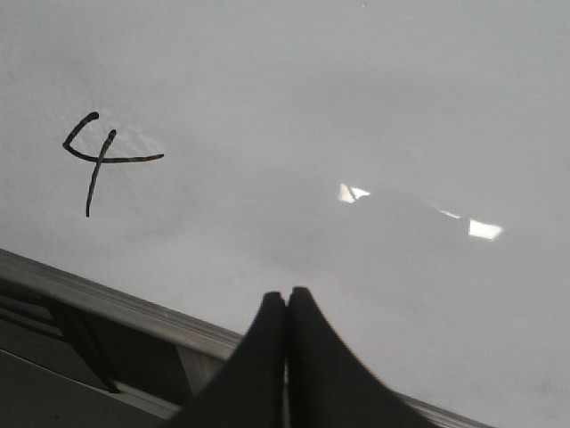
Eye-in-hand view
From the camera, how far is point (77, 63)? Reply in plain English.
The distance from the camera to point (77, 63) is 27.8 centimeters.

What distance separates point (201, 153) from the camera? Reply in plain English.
The depth of point (201, 153) is 26.4 centimeters.

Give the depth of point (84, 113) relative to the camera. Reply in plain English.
The depth of point (84, 113) is 28.1 centimeters.

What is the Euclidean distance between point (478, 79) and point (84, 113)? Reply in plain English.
The straight-line distance between point (478, 79) and point (84, 113) is 23.4 centimeters.

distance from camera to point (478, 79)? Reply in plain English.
Point (478, 79) appears at a camera distance of 22.2 centimeters.

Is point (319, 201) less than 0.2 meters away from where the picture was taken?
Nope.

